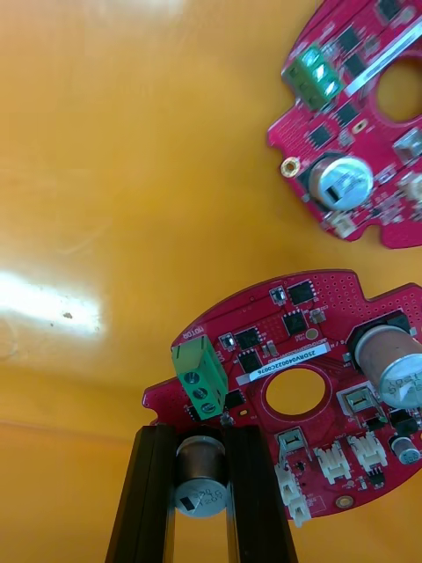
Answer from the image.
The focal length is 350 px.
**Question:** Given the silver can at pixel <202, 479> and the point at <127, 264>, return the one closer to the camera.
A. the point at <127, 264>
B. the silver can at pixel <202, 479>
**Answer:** B. the silver can at pixel <202, 479>

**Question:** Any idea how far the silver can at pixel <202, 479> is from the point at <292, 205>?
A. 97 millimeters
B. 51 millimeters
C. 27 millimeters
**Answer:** A. 97 millimeters

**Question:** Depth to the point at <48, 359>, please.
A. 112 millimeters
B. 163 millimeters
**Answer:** B. 163 millimeters

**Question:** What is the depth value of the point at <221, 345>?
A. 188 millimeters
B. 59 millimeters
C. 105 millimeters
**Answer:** C. 105 millimeters

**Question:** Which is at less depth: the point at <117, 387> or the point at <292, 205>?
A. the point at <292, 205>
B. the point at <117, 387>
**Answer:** A. the point at <292, 205>

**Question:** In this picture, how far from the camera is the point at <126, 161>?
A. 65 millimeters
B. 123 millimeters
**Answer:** B. 123 millimeters

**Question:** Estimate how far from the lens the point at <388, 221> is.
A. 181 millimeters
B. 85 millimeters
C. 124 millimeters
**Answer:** C. 124 millimeters

